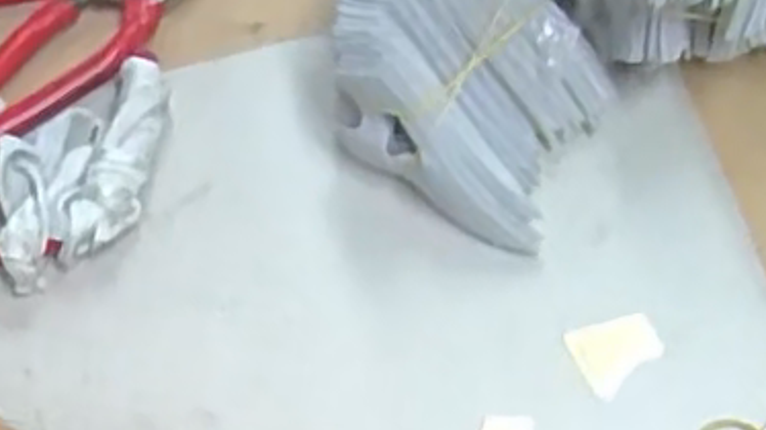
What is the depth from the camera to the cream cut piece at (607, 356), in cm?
39.0
